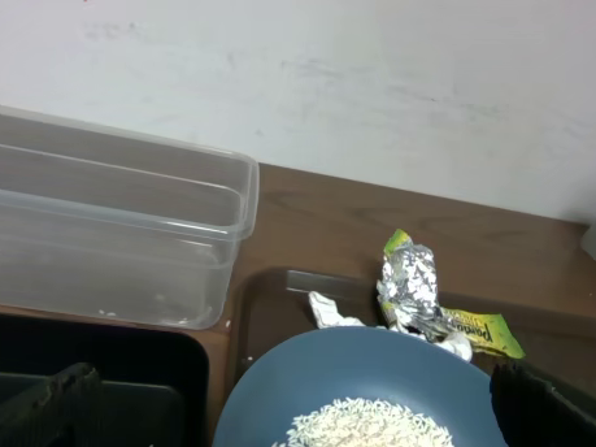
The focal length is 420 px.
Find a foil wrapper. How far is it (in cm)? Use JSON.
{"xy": [409, 286], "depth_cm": 36.4}
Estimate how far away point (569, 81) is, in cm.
58.2
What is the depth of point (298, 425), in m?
0.265
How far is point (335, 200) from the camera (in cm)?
57.1
